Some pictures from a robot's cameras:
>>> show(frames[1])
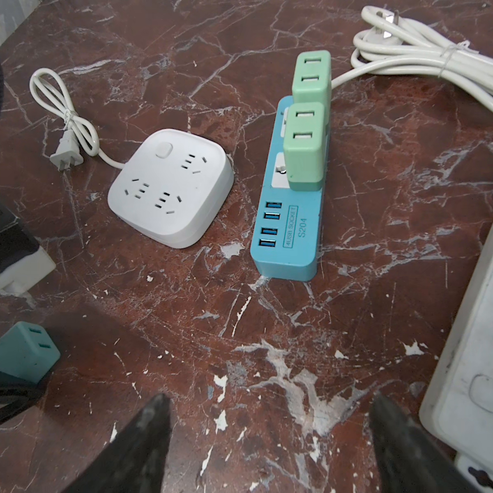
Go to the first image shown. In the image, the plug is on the left.
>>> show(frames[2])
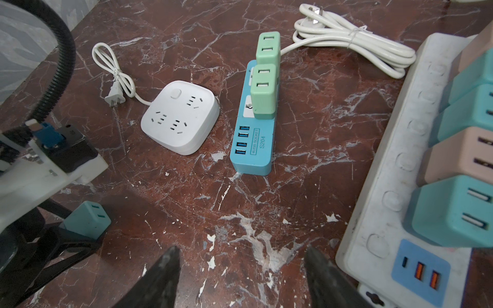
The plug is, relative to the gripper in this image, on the left.
